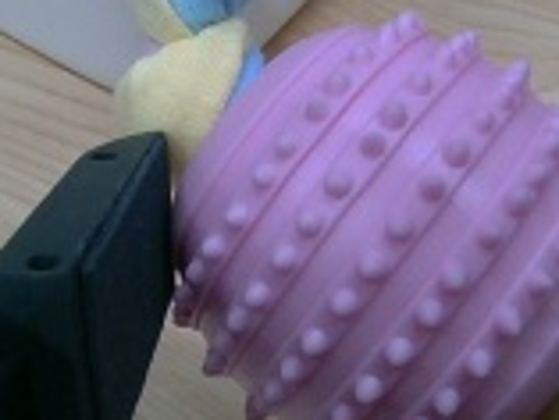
How far away from the viewer does the pink studded ball toy seen at <393, 247> sit?
A: 24.0 centimeters B: 12.9 centimeters C: 7.0 centimeters D: 3.8 centimeters
C
What's the distance to the point at <80, 8> from the camera position?
A: 18.8 centimeters B: 33.3 centimeters
A
what is distance of the point at <357, 186> to the camera
A: 7.1 centimeters B: 3.3 centimeters C: 1.6 centimeters D: 15.1 centimeters
A
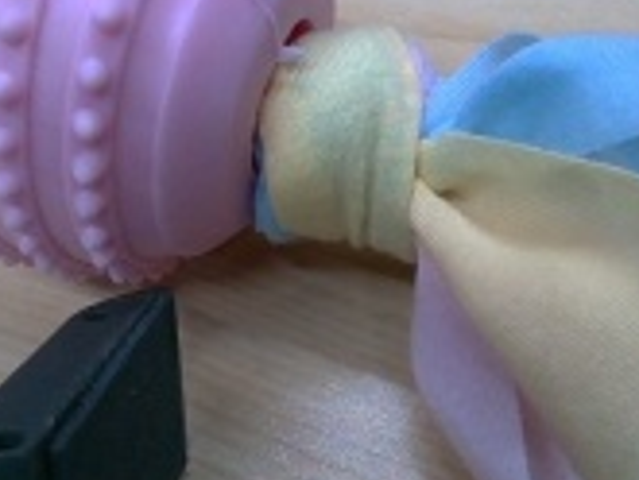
How far away from the viewer does the point at <249, 191> sit?
A: 9.6 centimeters B: 20.2 centimeters
A
What's the distance to the pink studded ball toy seen at <48, 44> from the camera position?
A: 15.7 centimeters B: 7.8 centimeters C: 31.4 centimeters
B
what is distance of the point at <578, 365> to the camera
A: 18.4 centimeters B: 7.6 centimeters C: 11.8 centimeters
B
